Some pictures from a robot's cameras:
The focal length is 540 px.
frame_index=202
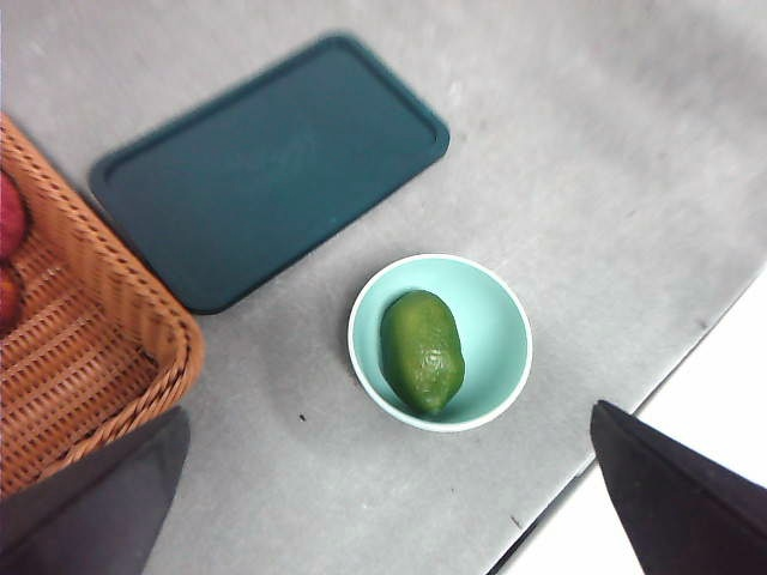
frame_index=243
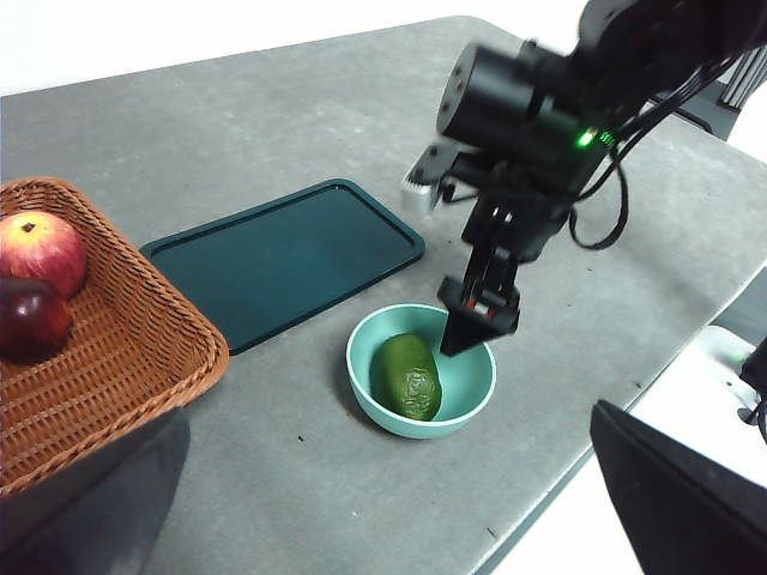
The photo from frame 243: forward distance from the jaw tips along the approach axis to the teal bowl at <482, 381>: 11.0 in.
